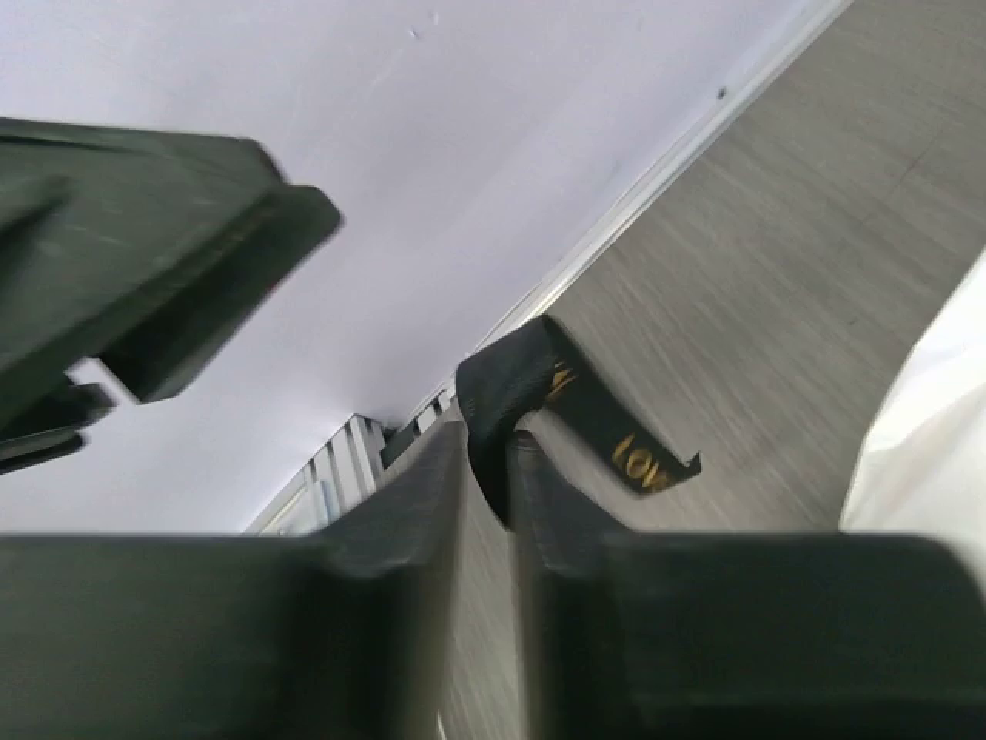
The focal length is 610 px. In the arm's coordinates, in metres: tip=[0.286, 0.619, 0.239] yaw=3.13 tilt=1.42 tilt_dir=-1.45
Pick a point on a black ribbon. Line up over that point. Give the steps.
Black ribbon: pixel (532, 370)
Where the gripper would land: (772, 566)
Gap right in the picture ≈ 0.020 m (measured parallel to the ground, though from here the point appears left of the landing spot)
Gap up in the picture ≈ 0.010 m
Picture right, in the arm's axes = (cos(yaw), sin(yaw)) = (cos(3.13), sin(3.13)) = (-1.000, 0.012)
Picture up, in the arm's axes = (-sin(yaw), cos(yaw)) = (-0.012, -1.000)
Move = gap right × picture right + gap up × picture up = 0.020 × (-1.000, 0.012) + 0.010 × (-0.012, -1.000) = (-0.020, -0.010) m
Target = tip + move = (0.286, 0.619) + (-0.020, -0.010) = (0.266, 0.609) m
Length of the move = √((-0.020)² + (-0.010)²) = 0.022 m
Already lined up (within 0.02 m)? 0.022 ≥ 0.02, so no
